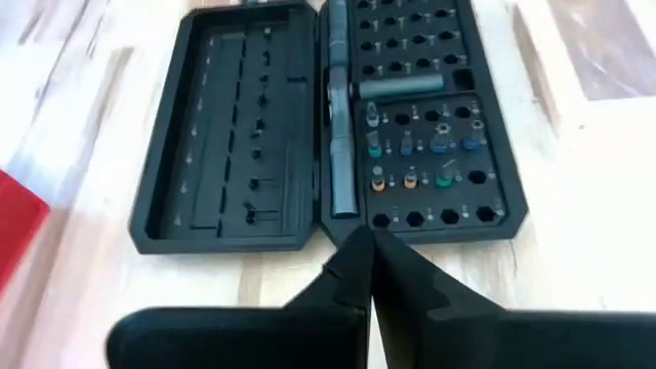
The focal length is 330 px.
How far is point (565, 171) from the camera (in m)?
0.169
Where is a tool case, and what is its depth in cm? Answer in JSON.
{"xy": [247, 178], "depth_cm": 17.8}
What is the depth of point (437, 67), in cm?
18.6
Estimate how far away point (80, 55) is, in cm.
24.9
